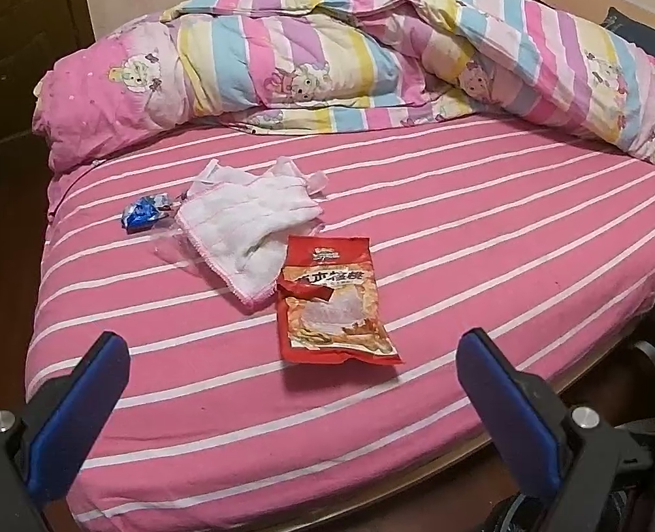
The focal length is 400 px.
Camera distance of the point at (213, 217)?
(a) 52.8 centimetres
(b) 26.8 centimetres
a
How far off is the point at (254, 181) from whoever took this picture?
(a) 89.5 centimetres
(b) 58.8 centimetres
b
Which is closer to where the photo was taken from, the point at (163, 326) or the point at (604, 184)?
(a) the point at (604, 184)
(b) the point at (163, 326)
b
